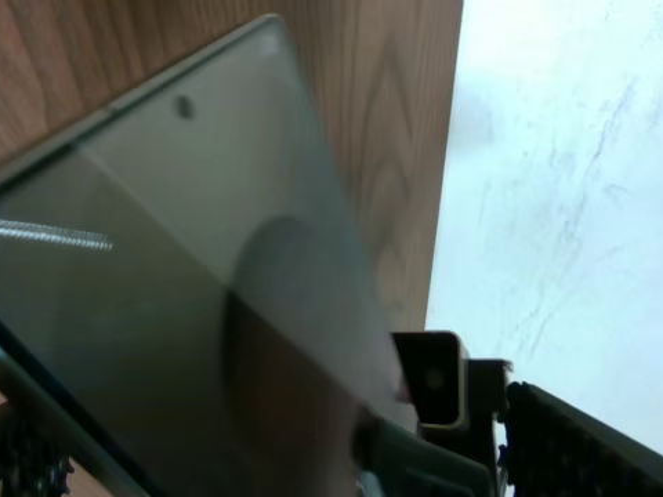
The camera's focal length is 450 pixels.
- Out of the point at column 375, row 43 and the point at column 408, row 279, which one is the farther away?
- the point at column 408, row 279
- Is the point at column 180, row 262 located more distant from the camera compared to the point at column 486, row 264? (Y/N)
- N
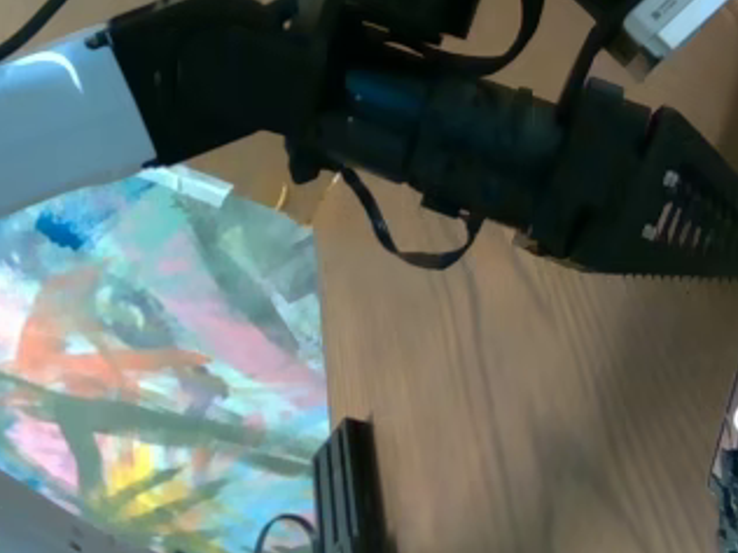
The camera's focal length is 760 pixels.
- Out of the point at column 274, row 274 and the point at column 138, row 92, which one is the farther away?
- the point at column 274, row 274
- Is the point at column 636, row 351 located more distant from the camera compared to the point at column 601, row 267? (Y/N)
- Y
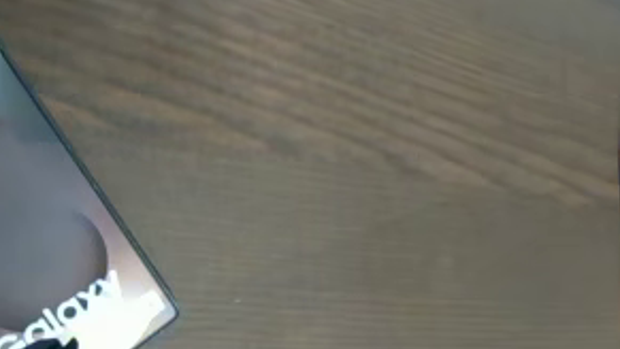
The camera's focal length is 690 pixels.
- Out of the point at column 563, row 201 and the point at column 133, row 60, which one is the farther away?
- the point at column 563, row 201
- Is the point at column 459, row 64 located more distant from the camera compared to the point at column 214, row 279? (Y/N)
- Y
